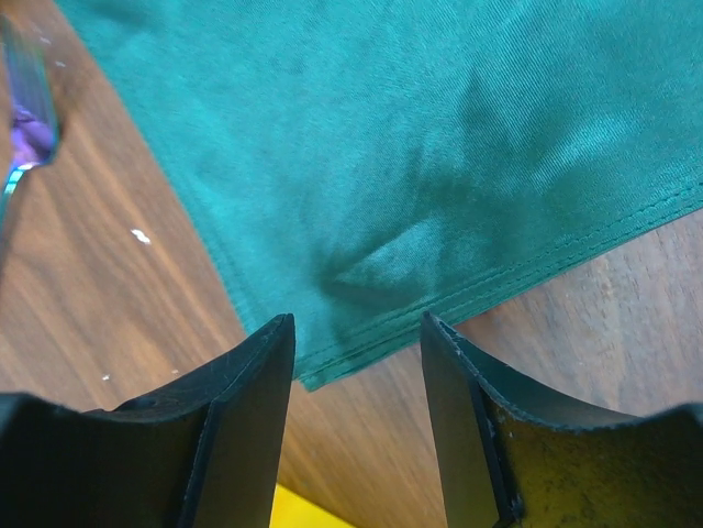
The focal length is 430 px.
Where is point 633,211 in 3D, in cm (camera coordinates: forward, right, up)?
(13.0, 8.3, 1.8)

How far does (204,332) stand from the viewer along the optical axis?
0.196 m

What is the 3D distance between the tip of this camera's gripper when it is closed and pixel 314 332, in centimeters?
3.2

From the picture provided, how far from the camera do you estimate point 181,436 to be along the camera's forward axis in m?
0.056

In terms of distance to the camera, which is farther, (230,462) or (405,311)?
(405,311)

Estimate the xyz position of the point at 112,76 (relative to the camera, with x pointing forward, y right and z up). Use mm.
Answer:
(165, -96, 75)

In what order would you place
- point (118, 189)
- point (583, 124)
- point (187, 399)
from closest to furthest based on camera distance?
point (187, 399)
point (583, 124)
point (118, 189)

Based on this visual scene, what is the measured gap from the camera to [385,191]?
15.1cm

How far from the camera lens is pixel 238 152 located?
0.161 m

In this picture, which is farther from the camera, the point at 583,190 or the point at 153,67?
the point at 153,67

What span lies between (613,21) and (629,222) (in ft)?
0.187

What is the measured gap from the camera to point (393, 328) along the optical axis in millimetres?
164

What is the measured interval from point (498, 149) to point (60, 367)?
0.808ft

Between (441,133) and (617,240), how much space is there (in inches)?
2.56

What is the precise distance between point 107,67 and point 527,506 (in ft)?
0.641

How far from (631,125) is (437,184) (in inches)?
2.28

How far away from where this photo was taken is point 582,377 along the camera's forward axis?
15.3 centimetres

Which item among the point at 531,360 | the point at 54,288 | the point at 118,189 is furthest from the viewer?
the point at 54,288

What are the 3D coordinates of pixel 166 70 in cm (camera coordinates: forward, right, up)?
(15.9, -7.2, 7.4)

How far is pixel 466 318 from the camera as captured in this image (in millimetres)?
156

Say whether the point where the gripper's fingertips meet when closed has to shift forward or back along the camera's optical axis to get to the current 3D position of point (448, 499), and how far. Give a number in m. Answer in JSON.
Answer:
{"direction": "back", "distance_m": 0.046}

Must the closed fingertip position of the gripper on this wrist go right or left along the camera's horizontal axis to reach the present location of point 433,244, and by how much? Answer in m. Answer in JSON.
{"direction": "right", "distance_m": 0.027}

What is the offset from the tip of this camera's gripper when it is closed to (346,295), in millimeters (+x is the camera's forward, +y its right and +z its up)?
(18, -4, 9)

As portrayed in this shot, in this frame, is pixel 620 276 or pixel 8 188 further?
pixel 8 188

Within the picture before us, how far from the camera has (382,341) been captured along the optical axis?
0.167m

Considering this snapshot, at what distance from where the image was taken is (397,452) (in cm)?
18.6
